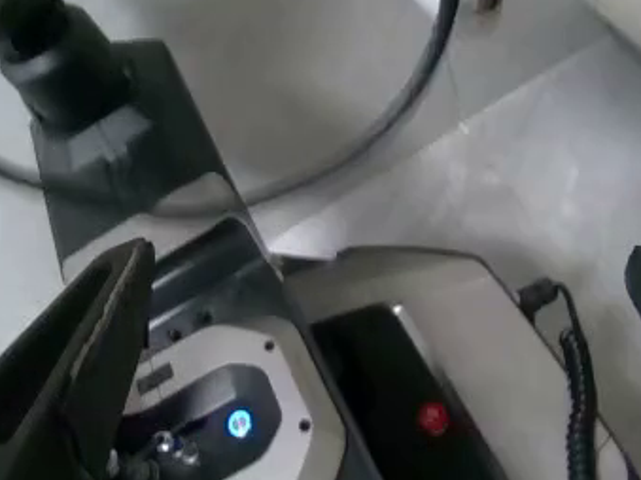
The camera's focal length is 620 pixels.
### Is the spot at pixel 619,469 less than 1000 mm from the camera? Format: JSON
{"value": true}

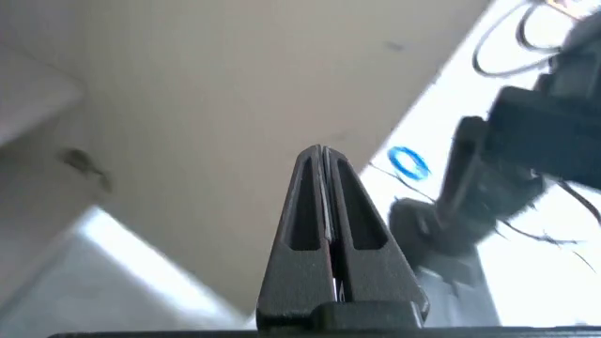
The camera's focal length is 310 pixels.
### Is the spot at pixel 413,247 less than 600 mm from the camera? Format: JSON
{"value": true}

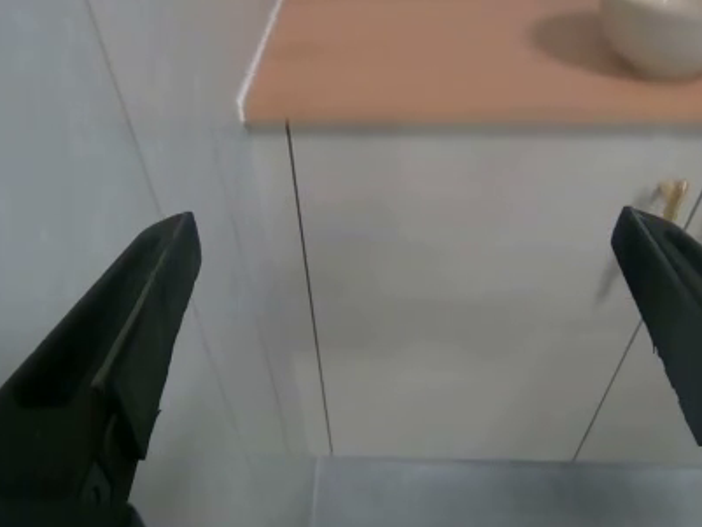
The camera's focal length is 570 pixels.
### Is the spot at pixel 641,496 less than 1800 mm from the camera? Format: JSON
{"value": true}

